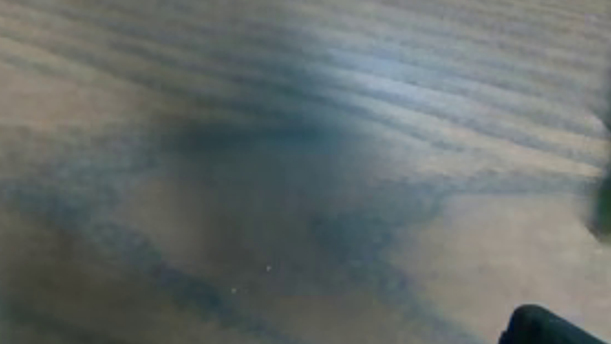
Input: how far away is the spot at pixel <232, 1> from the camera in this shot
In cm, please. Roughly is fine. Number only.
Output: 25
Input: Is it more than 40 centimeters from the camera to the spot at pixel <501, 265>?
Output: Nope.
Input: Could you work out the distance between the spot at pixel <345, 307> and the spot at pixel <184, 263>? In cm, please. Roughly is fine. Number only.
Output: 5
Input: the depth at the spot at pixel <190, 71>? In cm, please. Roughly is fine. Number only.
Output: 24
